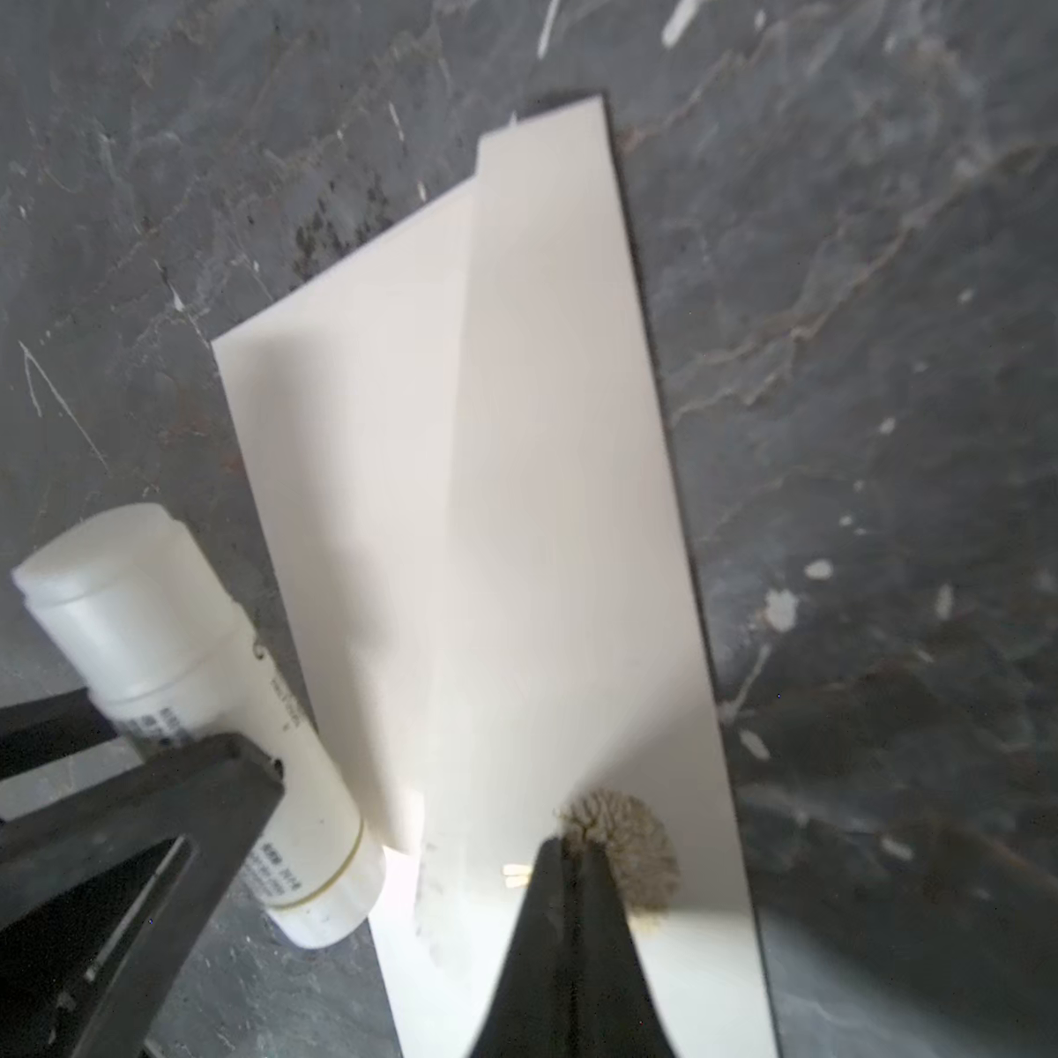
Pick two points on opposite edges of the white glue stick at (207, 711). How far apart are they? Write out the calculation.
Real size ≈ 9.5 cm
Opposite edges: (76, 524), (358, 924)
Apparent size = √((358 − 76)² + (924 − 524)²) = 489 px
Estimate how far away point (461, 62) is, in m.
0.09
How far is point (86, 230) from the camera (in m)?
0.17
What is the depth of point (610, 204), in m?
0.08
